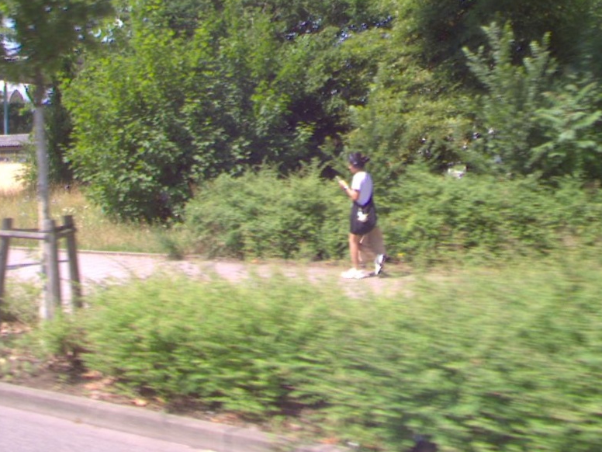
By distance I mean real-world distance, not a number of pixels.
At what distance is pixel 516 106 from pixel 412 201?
77.5 inches

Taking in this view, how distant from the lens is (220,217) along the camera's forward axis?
41.5 feet

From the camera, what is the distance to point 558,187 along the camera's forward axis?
1124 cm

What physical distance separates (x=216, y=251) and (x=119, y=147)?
5670mm

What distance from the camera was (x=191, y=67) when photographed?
1684cm

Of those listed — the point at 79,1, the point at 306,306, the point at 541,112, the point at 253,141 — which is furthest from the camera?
the point at 253,141

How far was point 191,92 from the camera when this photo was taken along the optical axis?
1752 cm

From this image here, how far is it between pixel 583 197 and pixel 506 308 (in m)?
5.82

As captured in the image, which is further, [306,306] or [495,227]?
[495,227]

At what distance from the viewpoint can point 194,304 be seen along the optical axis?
204 inches

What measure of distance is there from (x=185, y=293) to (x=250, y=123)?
1581 centimetres

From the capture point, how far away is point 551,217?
972 cm

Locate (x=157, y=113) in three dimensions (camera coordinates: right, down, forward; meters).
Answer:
(-3.26, -2.47, 17.20)

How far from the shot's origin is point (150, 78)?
19433 millimetres

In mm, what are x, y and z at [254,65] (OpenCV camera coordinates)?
(-1268, -4133, 20156)

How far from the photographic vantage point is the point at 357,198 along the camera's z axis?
989 centimetres

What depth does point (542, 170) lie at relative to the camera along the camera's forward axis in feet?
34.7

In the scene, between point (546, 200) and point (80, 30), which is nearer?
point (80, 30)

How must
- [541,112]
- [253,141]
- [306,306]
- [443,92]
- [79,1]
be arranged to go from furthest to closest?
[443,92]
[253,141]
[541,112]
[79,1]
[306,306]

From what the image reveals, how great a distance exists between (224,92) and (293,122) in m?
5.67

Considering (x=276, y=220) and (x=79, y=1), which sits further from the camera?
(x=276, y=220)

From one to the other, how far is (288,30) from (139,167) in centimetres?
1048

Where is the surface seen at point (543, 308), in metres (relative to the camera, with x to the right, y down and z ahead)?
(1.37, 0.45, 4.36)
